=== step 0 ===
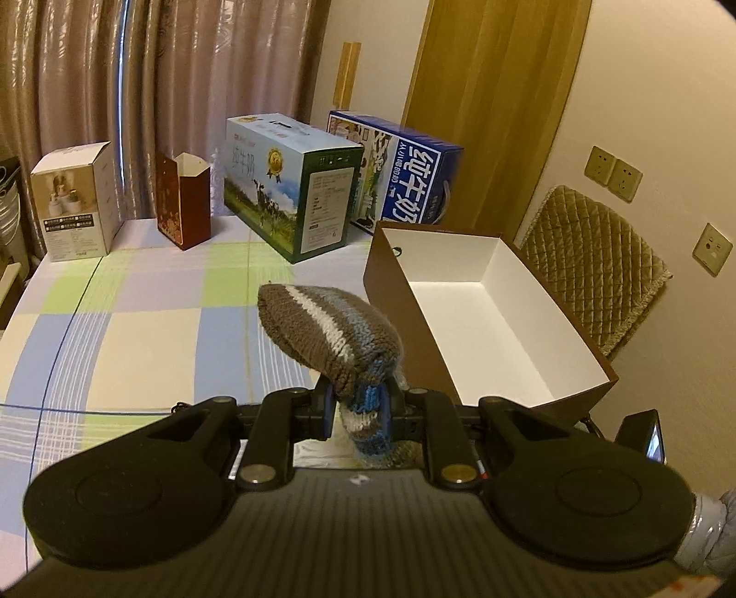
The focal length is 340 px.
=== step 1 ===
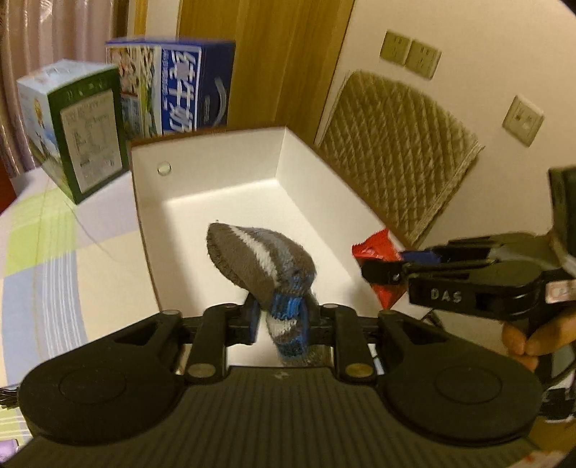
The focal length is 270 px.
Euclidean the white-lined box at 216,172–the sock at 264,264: 32.5 cm
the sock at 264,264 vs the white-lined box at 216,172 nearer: The sock
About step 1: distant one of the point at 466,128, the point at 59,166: The point at 466,128
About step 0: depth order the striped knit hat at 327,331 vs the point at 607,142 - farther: The point at 607,142
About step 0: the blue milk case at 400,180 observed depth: 60.8 cm
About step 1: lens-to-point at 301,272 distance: 10.9 cm
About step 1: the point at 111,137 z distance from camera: 35.5 cm
